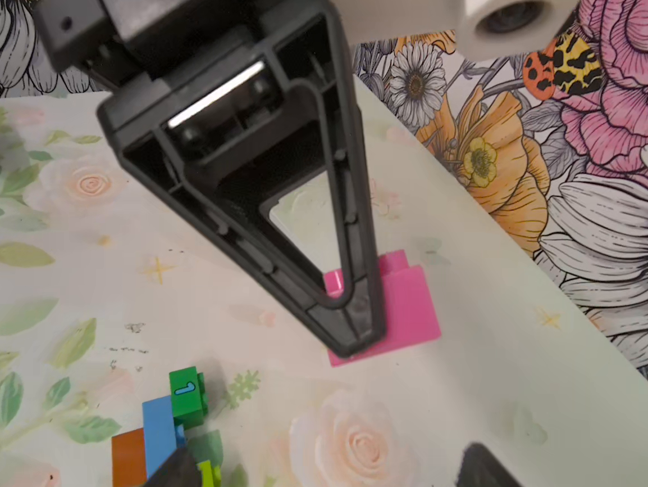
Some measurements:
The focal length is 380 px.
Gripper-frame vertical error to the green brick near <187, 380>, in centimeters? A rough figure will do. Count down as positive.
12
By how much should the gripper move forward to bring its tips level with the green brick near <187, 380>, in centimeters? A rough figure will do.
14
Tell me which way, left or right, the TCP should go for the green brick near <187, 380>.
left
